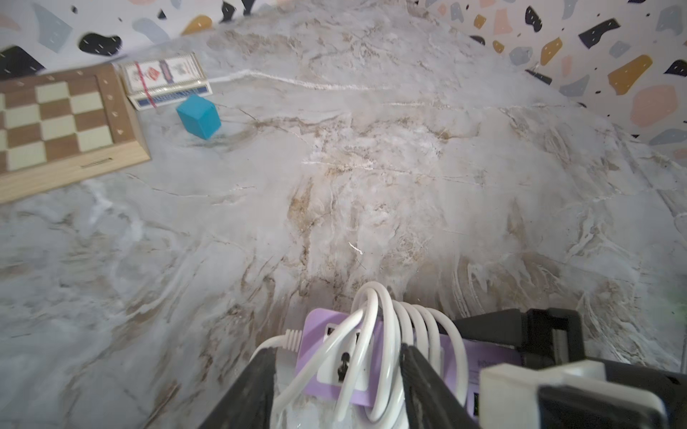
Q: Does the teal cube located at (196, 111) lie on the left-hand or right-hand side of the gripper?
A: left
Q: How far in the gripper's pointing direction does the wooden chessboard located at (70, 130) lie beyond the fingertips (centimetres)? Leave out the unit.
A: 18.1
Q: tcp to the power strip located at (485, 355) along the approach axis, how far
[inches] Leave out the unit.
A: 1.6
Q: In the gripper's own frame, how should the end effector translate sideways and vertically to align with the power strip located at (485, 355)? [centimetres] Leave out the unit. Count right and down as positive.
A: [+9.5, +5.4]
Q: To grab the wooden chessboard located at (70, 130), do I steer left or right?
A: left
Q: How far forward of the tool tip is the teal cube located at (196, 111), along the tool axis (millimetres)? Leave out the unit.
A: 227
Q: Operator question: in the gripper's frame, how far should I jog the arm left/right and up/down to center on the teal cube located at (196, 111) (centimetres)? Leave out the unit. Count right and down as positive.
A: [-15.6, -7.2]
